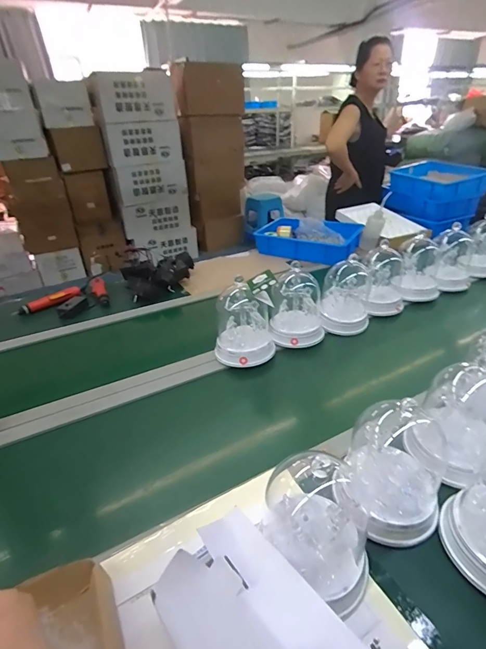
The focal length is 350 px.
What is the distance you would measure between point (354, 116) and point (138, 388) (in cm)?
152.7

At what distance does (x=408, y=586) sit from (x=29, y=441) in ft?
2.281

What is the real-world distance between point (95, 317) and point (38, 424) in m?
0.476

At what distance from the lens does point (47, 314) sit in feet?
3.659

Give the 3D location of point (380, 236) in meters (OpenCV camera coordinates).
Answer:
(0.589, -0.379, 1.514)

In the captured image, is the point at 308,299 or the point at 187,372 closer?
the point at 187,372

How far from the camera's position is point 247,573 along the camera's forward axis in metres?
0.381

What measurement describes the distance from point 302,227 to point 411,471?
126.1 centimetres

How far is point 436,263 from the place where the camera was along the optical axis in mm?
1206

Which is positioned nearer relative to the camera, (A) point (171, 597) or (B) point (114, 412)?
(A) point (171, 597)

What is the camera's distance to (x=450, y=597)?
0.455 m

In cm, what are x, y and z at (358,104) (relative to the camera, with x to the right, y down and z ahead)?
(57.3, -109.4, 175.3)

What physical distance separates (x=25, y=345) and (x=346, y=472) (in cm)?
93.5

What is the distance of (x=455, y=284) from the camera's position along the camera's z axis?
115.2cm

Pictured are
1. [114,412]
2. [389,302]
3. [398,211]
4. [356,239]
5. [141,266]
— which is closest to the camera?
[114,412]

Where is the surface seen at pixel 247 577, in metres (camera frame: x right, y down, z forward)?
(0.005, 0.273, 0.379)

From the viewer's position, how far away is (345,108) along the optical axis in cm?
162.8

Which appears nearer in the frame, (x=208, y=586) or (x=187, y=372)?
(x=208, y=586)

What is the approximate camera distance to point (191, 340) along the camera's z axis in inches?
50.65

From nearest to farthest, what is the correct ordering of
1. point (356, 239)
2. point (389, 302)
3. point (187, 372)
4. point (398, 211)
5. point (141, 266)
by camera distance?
point (187, 372) < point (389, 302) < point (141, 266) < point (356, 239) < point (398, 211)

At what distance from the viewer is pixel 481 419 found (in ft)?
1.980

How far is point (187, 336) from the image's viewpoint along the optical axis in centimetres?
127.1

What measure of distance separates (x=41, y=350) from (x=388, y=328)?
3.365 feet
